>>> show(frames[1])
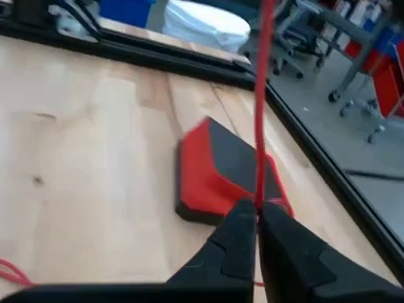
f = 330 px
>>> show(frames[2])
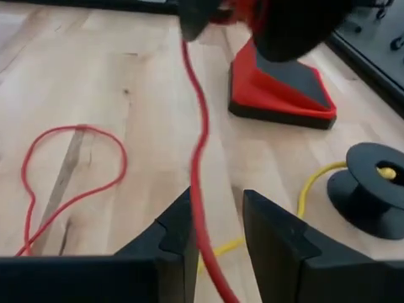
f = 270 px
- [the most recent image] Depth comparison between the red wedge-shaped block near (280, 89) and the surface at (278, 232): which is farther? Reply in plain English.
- The red wedge-shaped block near (280, 89) is further.
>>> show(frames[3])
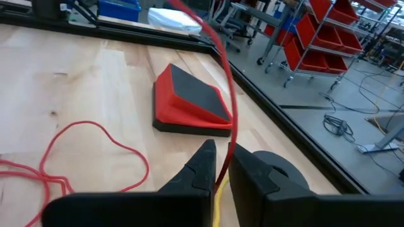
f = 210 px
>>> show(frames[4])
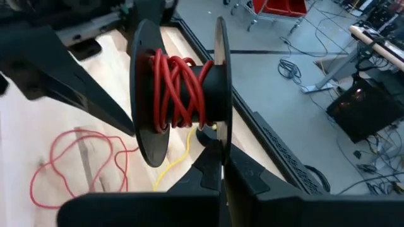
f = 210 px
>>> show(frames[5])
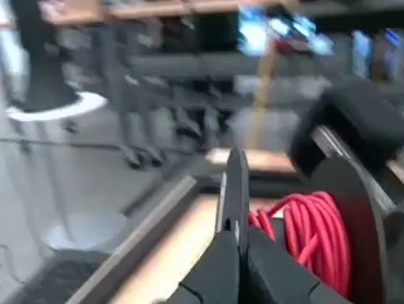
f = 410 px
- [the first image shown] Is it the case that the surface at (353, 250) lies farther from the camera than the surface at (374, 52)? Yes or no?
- No.
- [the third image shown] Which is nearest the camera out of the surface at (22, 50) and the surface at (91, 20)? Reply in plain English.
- I'd say the surface at (22, 50).
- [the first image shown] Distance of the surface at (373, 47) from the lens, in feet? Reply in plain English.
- Looks like 9.6 ft.
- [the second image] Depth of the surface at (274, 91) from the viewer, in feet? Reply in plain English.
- Roughly 0.9 ft from the viewpoint.
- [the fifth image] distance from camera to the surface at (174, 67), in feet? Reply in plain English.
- 7.7 ft or so.
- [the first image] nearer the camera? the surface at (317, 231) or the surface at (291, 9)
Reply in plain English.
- I'd say the surface at (317, 231).
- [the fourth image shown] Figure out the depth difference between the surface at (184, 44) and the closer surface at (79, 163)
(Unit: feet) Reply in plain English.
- I'd say 1.1 ft.
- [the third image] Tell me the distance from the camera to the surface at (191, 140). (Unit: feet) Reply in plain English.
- About 0.9 ft from the camera.
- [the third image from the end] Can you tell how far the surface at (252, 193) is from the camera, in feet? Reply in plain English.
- I'd estimate 0.2 ft.
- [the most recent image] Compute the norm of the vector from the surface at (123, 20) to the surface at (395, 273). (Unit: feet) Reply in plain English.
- My estimate is 7.9 ft.
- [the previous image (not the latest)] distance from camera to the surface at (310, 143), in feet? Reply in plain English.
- The depth is 6.0 ft.
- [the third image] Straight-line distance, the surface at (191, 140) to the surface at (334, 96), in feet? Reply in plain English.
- Estimated: 11.1 ft.
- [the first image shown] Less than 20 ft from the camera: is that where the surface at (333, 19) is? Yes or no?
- Yes.
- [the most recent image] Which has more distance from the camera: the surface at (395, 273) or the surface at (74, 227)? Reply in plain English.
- The surface at (74, 227) lies farther out.
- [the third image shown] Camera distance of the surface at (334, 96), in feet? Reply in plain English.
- Depth: 9.8 ft.
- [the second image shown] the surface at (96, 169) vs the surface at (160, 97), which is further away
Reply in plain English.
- The surface at (160, 97) lies farther out.
